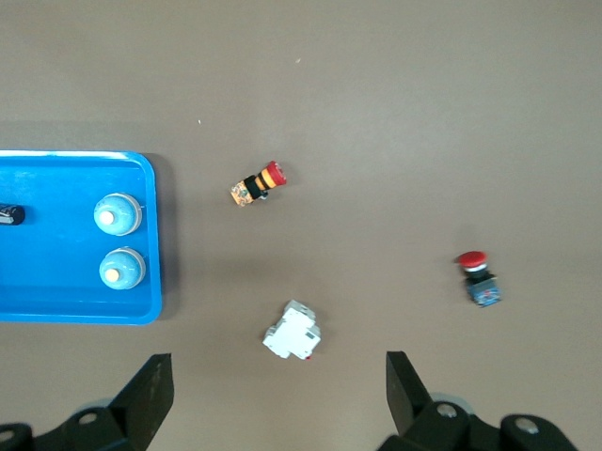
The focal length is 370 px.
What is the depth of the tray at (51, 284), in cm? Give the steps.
Physical span ≈ 26.1 cm
Edge pixels: (80, 151), (80, 322)
Apparent span = 322 − 151 = 171 px
Distance = focal length × physical span / apparent span = 370 × 26.1 / 171 = 56.5 cm
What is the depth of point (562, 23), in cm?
49.2
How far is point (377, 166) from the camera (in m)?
0.535
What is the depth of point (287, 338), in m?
0.548
